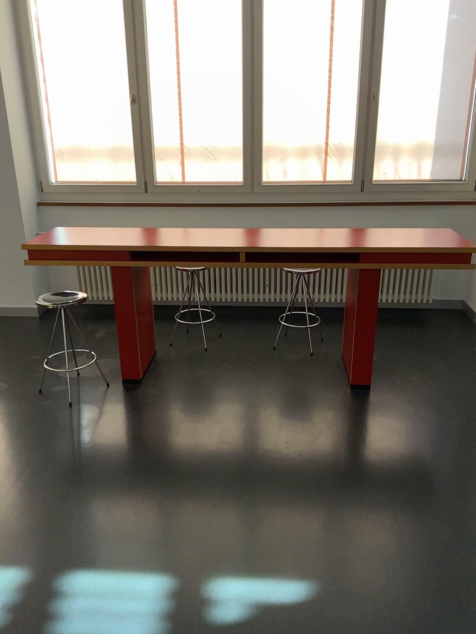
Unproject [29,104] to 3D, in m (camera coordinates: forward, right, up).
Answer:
(4.06, -1.59, 1.58)

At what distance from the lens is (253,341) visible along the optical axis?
12.8 feet

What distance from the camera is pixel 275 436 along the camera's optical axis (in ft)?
9.02

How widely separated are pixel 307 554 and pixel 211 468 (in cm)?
66

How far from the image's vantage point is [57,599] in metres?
1.82

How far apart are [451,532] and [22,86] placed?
13.3 ft

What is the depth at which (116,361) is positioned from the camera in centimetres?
352

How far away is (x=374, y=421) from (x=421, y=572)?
39.8 inches

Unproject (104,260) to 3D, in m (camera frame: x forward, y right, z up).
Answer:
(2.98, -0.75, 0.28)

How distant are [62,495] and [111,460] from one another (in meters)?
0.30

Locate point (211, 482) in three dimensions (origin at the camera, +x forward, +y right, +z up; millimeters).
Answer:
(2396, -119, -784)

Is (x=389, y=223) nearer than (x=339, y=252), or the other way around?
(x=339, y=252)

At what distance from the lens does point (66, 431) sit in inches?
110

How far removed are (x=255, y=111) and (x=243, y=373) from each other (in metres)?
2.08

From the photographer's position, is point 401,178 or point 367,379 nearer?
point 367,379

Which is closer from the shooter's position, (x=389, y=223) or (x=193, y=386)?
(x=193, y=386)

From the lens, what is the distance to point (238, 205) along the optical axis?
14.4ft

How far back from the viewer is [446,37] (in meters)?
4.00

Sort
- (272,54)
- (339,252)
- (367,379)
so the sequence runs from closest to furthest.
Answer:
(339,252) < (367,379) < (272,54)

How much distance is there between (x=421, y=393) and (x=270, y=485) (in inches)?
49.1

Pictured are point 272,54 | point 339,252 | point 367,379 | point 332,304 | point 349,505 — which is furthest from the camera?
point 332,304

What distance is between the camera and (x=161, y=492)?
2.33 metres

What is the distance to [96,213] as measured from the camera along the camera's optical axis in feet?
14.5
